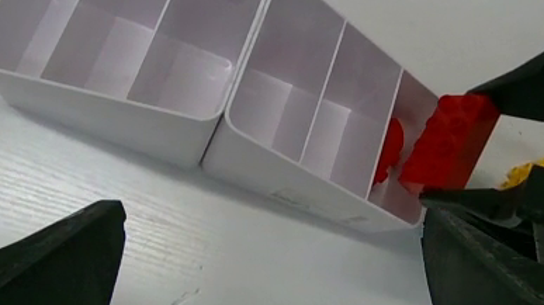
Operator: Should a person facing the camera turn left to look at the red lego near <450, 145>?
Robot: yes
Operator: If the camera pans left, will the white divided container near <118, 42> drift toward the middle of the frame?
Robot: yes
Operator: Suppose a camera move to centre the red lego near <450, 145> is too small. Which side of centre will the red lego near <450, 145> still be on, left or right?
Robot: right
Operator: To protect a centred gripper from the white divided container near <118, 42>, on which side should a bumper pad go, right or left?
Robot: left
